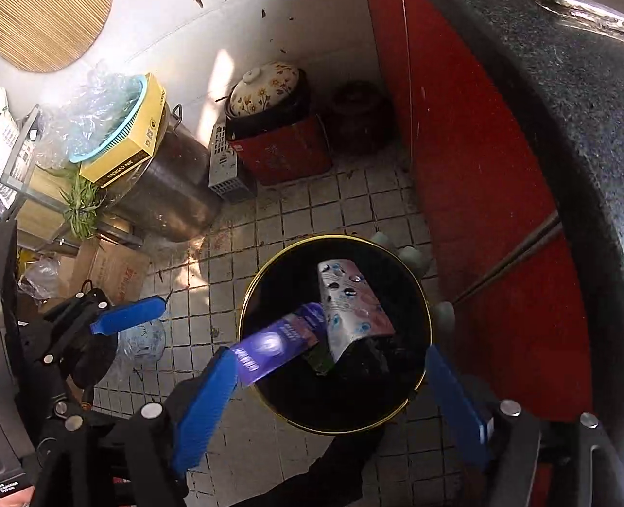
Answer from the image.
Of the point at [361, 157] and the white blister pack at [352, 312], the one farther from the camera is the point at [361, 157].
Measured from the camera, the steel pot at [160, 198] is 830 mm away.
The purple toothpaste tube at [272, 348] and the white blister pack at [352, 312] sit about 98 mm from each other.
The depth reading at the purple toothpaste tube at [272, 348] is 308 mm.
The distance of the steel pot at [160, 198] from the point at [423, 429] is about 1016 mm.
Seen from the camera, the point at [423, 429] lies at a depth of 661 mm.
